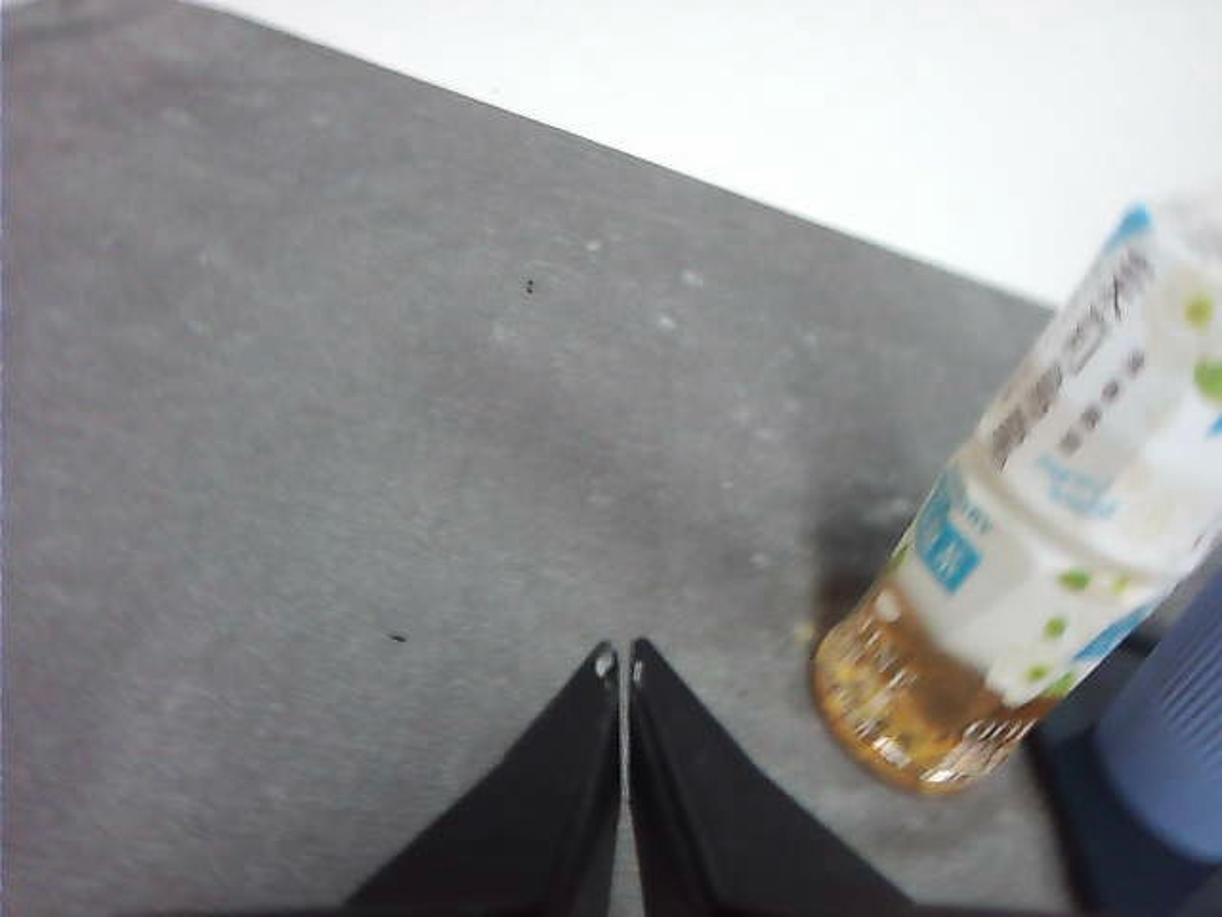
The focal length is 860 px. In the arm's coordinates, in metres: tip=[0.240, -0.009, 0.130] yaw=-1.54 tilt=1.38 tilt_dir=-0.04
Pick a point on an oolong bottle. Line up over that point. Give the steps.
Oolong bottle: at (1041, 554)
Going straight down, the gripper lands: below the picture
Gap right in the picture ≈ 0.112 m
Gap up in the picture ≈ 0.083 m
Picture right, in the arm's axes = (cos(yaw), sin(yaw)) = (cos(-1.54), sin(-1.54)) = (0.031, -1.000)
Picture up, in the arm's axes = (-sin(yaw), cos(yaw)) = (1.000, 0.031)
Move = gap right × picture right + gap up × picture up = 0.112 × (0.031, -1.000) + 0.083 × (1.000, 0.031) = (0.086, -0.109) m
Target = tip + move = (0.240, -0.009) + (0.086, -0.109) = (0.326, -0.118) m
Length of the move = √(0.086² + (-0.109)²) = 0.139 m
Already lined up (within 0.02 m)? 0.139 ≥ 0.02, so no
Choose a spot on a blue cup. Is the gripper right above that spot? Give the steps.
Blue cup: at (1175, 736)
Going straight down, the gripper lands: below the picture
Gap right in the picture ≈ 0.207 m
Gap up in the picture ≈ 0.100 m
Picture right, in the arm's axes = (cos(yaw), sin(yaw)) = (cos(-1.54), sin(-1.54)) = (0.031, -1.000)
Picture up, in the arm's axes = (-sin(yaw), cos(yaw)) = (1.000, 0.031)
Move = gap right × picture right + gap up × picture up = 0.207 × (0.031, -1.000) + 0.100 × (1.000, 0.031) = (0.106, -0.204) m
Target = tip + move = (0.240, -0.009) + (0.106, -0.204) = (0.346, -0.213) m
Length of the move = √(0.106² + (-0.204)²) = 0.230 m
Lined up (within 0.02 m)? 0.230 ≥ 0.02, so no
